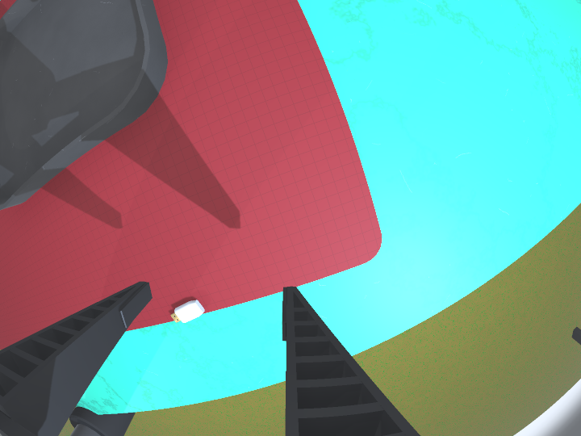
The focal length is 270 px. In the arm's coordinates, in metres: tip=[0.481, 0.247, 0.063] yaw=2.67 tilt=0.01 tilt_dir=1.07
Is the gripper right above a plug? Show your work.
Plug: pixel (188, 312)
Where the gripper would land: (229, 260)
Offset right in the image ≈ -0.037 m
Offset up in the image ≈ -0.041 m
Image right, in the arm's axes = (cos(yaw), sin(yaw)) = (cos(2.67), sin(2.67)) = (-0.891, 0.454)
Image up, in the arm's axes = (-sin(yaw), cos(yaw)) = (-0.454, -0.891)
Move = offset right × image right + offset up × image up = -0.037 × (-0.891, 0.454) + (-0.041) × (-0.454, -0.891) = (0.052, 0.020) m
New position = tip + move = (0.481, 0.247) + (0.052, 0.020) = (0.533, 0.267) m
Distance to move = √(0.052² + 0.020²) = 0.056 m
Lined up (within 0.02 m)? 0.056 ≥ 0.02, so no
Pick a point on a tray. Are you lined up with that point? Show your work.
Tray: pixel (71, 82)
Where the gripper would land: (229, 260)
Offset right in the image ≈ -0.131 m
Offset up in the image ≈ 0.145 m
Image right, in the arm's axes = (cos(yaw), sin(yaw)) = (cos(2.67), sin(2.67)) = (-0.891, 0.454)
Image up, in the arm's axes = (-sin(yaw), cos(yaw)) = (-0.454, -0.891)
Move = offset right × image right + offset up × image up = -0.131 × (-0.891, 0.454) + 0.145 × (-0.454, -0.891) = (0.051, -0.189) m
New position = tip + move = (0.481, 0.247) + (0.051, -0.189) = (0.532, 0.058) m
Distance to move = √(0.051² + (-0.189)²) = 0.196 m
Lined up (within 0.02 m)? 0.196 ≥ 0.02, so no
